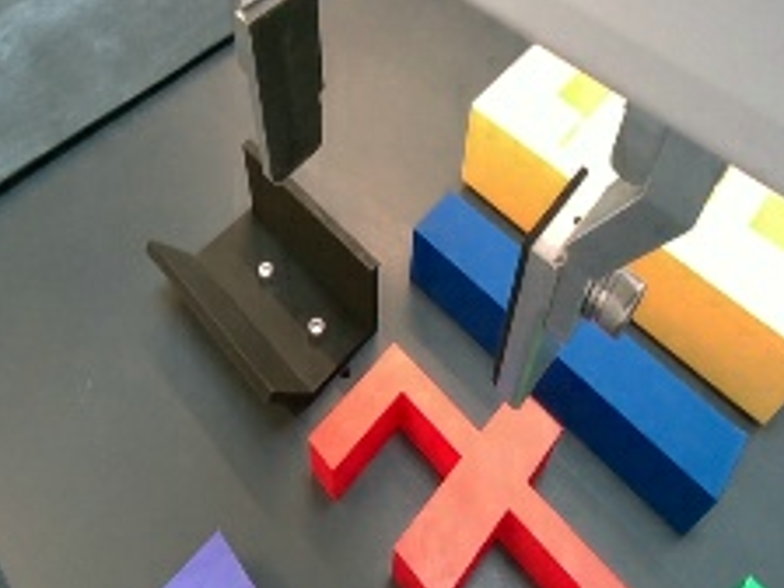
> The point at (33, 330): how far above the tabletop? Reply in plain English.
Its height is 0.0 cm.
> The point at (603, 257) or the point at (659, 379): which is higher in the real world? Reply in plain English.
It's the point at (603, 257).
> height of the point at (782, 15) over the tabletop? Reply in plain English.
Its height is 25.7 cm.
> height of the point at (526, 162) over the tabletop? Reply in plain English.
It's 4.3 cm up.
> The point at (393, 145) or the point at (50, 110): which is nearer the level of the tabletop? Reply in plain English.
The point at (393, 145) is lower.
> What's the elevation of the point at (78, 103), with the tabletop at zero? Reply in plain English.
Its height is 1.8 cm.
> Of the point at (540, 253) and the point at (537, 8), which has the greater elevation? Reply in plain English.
The point at (537, 8) is higher.
